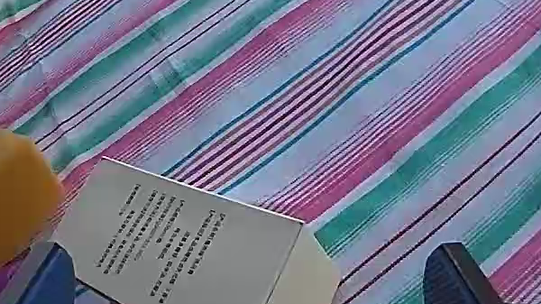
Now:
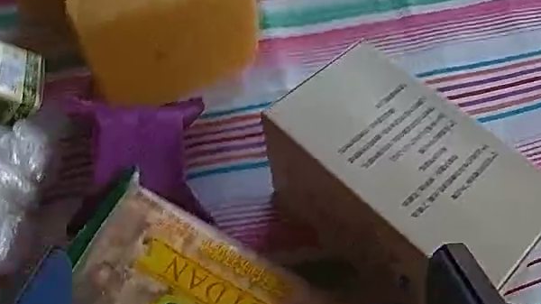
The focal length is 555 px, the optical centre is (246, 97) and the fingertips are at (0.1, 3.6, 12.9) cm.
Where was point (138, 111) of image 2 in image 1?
out of view
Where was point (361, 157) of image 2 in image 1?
[113, 265]
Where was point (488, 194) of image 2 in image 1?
[223, 255]
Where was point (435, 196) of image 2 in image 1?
[174, 278]
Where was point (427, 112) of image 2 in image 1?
[160, 202]
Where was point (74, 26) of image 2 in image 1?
out of view
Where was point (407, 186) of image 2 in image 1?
[151, 278]
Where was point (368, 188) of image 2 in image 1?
[122, 292]
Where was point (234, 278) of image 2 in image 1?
out of view
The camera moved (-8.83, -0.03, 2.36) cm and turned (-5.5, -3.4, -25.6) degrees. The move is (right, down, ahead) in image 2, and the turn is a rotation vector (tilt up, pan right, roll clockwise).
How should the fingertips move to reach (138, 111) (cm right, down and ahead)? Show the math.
In image 1: out of view, so can't triangulate
Estimated depth ≈ 20.9 cm
Right of the camera = (x - centre x) · depth / focal length = (138 - 246) · 20.9 / 555 = -4.1 cm
Down from the camera = (y - centre y) · depth / focal length = (111 - 97) · 20.9 / 555 = 0.5 cm
From the fingertips = (right, down, depth) - fingertips = (-4.1, 0.5, 20.9) - (0.1, 3.6, 12.9) = (-4.2, -3.1, 8.0) cm
Is that point where the fingertips would close? no
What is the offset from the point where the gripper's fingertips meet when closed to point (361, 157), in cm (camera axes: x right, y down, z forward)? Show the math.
In image 1: (113, 265)
Lens distortion: large, but it mostly cancels out here
With the camera's turn undone = (113, 265) rotated by (5.5, 3.4, 25.6) degrees = (103, 144)
Disparity in x = 103 - 361 = -258 px
Pixels from centre = 103 - 246 = -143 px
Depth = (focal length · move right - pixels from centre · move ahead) / disparity = (555 · (-8.83) - (-143) · 2.36) / (-258) = (-4900.65 - (-337.48)) / (-258) = -4563.17 / (-258) = 17.7 cm
Right of the camera = (x - centre x) · depth / focal length = (361 - 246) · 17.7 / 555 = 3.7 cm
Down from the camera = (y - centre y) · depth / focal length = (157 - 97) · 17.7 / 555 = 1.9 cm
From the fingertips = (right, down, depth) - fingertips = (3.7, 1.9, 17.7) - (0.1, 3.6, 12.9) = (3.6, -1.7, 4.8) cm
Is that point where the fingertips would close? no
